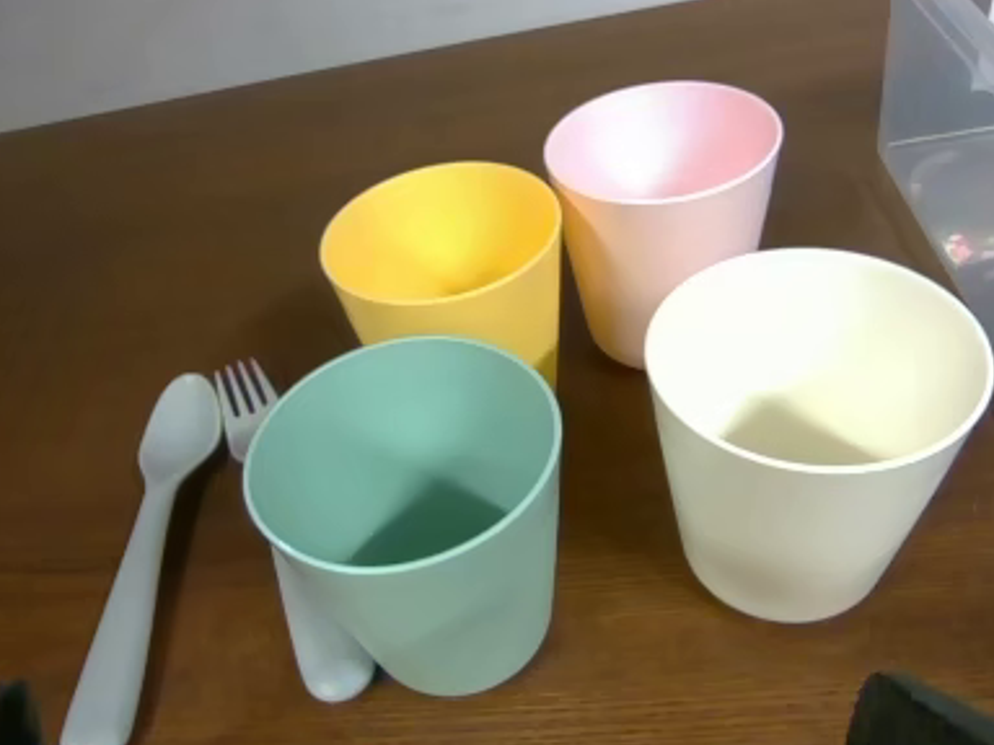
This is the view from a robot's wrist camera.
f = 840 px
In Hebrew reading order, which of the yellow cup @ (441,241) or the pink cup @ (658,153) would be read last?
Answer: the yellow cup
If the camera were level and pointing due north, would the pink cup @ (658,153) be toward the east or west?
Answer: east
